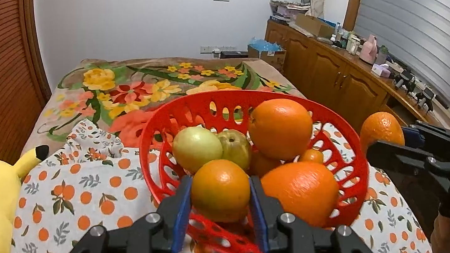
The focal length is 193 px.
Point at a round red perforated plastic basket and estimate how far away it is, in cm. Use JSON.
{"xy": [354, 161], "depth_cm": 19.1}
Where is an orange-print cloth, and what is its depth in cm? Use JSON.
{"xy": [77, 199], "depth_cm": 20.1}
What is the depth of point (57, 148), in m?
0.48
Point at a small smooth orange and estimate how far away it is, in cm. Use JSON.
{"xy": [220, 194], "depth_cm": 9.8}
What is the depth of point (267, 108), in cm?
21.7
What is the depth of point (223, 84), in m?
1.04
